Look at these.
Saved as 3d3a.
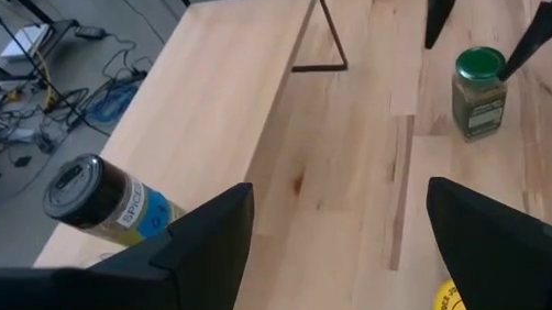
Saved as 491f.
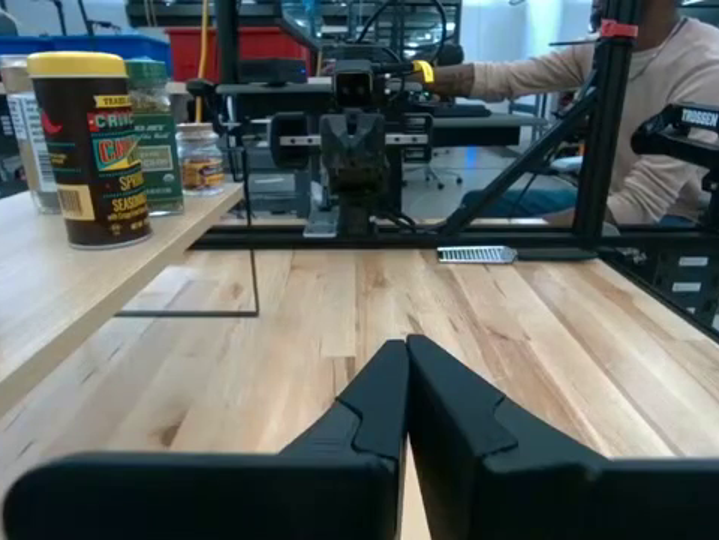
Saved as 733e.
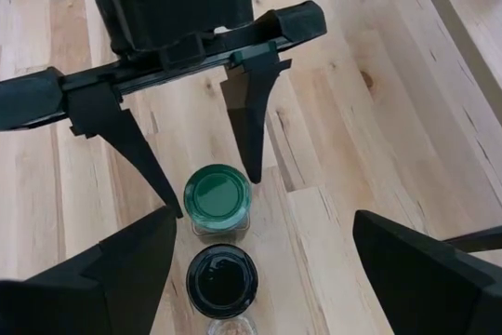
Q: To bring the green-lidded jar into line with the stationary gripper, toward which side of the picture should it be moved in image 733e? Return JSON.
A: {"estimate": "right"}
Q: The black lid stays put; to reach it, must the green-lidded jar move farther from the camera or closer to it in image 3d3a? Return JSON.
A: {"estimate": "closer"}
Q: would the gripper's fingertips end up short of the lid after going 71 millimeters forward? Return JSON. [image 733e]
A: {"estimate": false}
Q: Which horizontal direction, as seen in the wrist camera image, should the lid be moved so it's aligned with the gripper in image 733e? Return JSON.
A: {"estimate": "right"}
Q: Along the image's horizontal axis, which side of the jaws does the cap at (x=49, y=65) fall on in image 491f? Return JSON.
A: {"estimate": "left"}
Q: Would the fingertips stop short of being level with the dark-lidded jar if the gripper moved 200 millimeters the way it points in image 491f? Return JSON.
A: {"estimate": true}
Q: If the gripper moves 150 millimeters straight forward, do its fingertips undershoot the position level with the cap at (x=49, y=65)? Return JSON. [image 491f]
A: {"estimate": true}
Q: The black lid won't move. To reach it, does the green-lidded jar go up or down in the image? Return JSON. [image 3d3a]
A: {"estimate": "down"}
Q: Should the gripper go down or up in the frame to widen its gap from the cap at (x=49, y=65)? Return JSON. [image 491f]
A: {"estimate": "down"}
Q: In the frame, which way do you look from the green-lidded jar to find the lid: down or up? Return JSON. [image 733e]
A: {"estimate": "down"}
